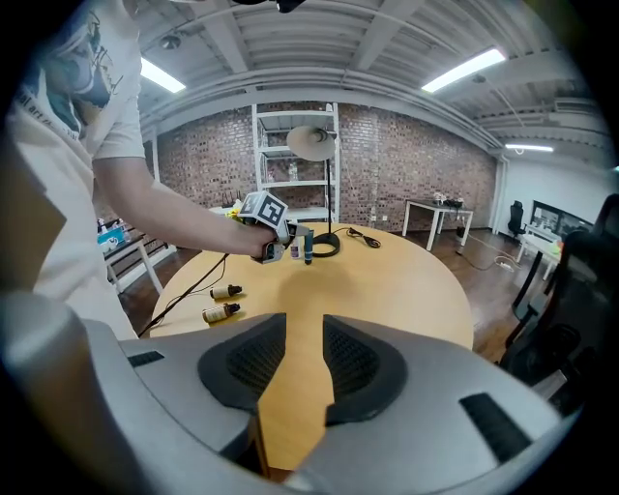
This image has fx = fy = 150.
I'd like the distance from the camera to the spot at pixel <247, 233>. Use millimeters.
295

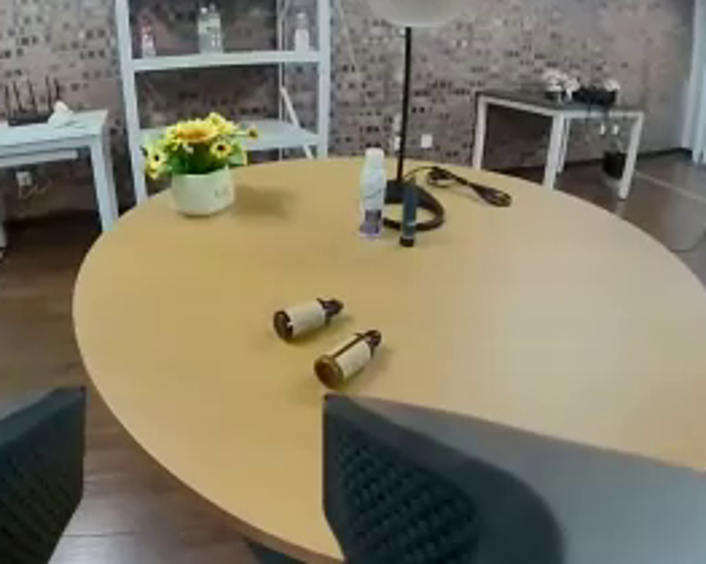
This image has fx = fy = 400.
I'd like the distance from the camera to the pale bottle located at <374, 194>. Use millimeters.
640

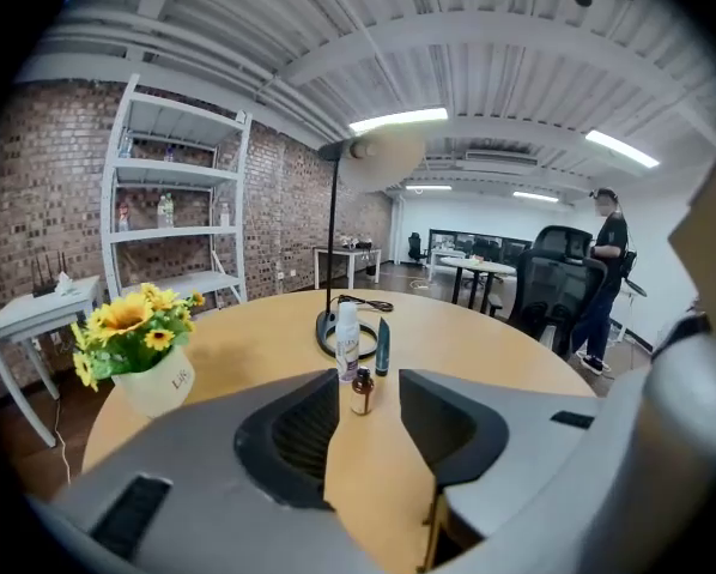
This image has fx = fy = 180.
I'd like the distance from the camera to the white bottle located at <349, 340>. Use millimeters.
277

